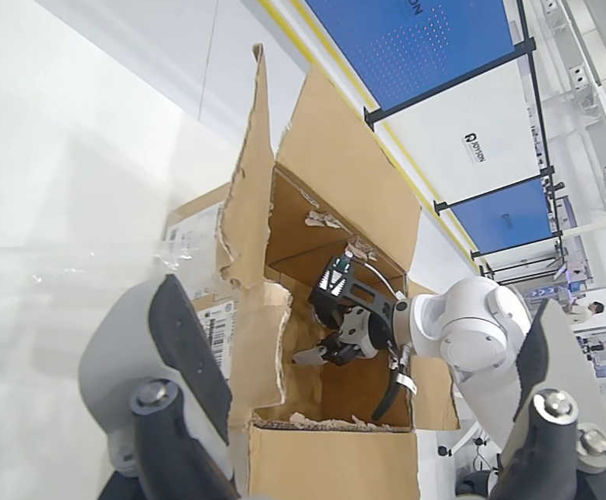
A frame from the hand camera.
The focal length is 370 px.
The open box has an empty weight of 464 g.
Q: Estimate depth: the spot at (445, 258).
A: 367.4 cm.
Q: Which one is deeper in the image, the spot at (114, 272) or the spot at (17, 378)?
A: The spot at (114, 272).
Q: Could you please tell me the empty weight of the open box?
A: 464 g
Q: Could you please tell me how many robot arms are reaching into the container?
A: There is one robot arm reaching into it.
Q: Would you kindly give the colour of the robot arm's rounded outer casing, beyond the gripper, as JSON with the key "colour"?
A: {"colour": "white"}
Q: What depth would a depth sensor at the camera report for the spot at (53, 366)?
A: 32.3 cm.
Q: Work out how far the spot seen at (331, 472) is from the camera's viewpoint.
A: 29.7 cm.
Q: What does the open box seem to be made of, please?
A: The open box seems to be made of cardboard.
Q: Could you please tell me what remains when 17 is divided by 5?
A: The remainder is 2 when 17 is divided by 5.
